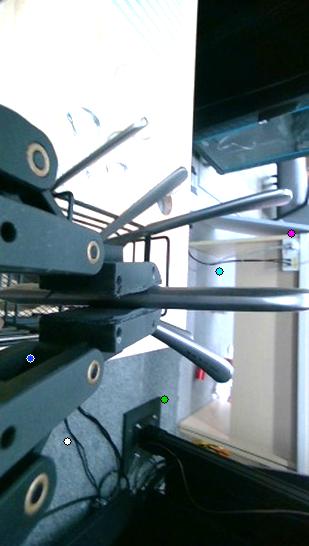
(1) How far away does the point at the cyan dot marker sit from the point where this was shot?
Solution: 228 centimetres
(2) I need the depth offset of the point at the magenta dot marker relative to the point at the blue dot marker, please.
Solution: 147 centimetres
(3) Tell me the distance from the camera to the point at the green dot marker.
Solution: 164 centimetres
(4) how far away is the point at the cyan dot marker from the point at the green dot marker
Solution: 110 centimetres
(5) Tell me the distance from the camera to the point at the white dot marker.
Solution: 110 centimetres
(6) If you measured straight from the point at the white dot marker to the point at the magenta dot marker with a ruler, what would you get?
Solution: 148 centimetres
